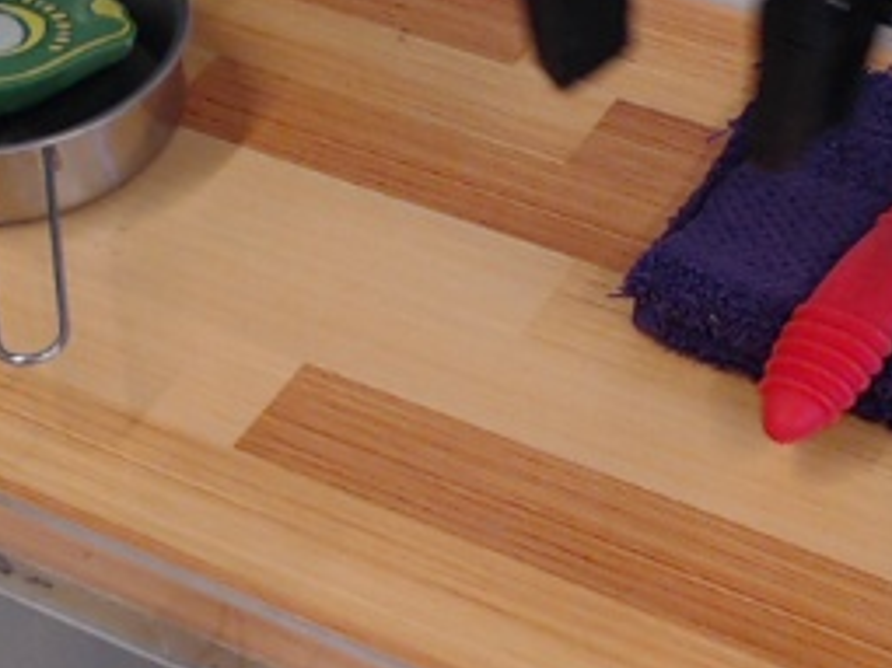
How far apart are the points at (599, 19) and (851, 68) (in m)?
0.061
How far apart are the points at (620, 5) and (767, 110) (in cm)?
6.1
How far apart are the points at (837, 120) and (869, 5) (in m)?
0.041
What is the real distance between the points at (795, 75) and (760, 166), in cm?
2.6
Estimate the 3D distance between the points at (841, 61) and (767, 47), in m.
0.027
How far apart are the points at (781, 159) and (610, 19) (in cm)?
6.2
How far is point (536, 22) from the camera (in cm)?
45.6
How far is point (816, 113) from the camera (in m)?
0.438
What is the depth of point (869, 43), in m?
0.430
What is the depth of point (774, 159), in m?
0.432
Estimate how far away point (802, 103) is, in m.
0.420
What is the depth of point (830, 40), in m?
0.410
